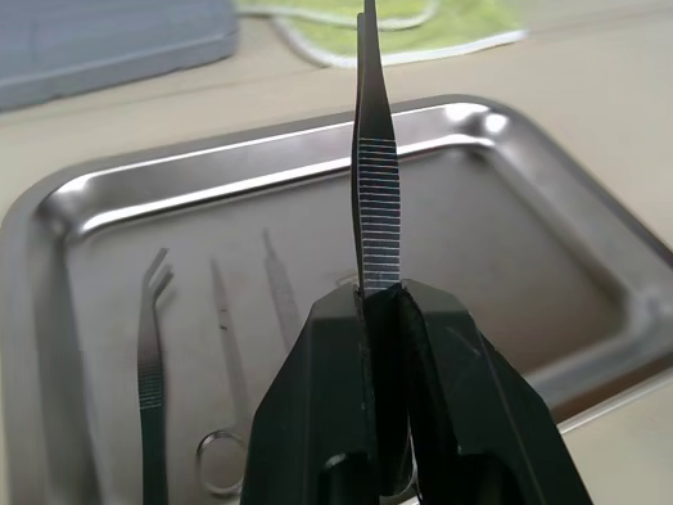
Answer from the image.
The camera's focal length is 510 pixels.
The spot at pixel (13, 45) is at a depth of 12.9 inches.
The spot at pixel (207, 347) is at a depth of 8.9 inches.
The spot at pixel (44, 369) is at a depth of 7.9 inches.
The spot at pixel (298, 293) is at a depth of 9.9 inches.
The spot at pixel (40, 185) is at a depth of 10.3 inches.
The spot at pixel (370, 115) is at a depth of 4.1 inches.
